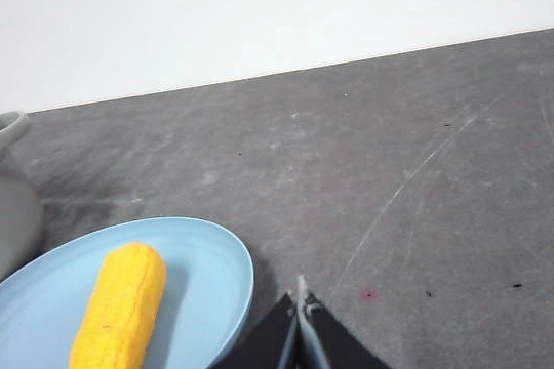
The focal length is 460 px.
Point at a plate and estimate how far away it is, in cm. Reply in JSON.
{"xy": [214, 278], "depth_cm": 33.3}
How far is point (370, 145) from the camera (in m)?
0.47
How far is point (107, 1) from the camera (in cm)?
70.1
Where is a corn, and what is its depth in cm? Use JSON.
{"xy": [120, 317], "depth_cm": 26.7}
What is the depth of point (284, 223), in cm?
38.4
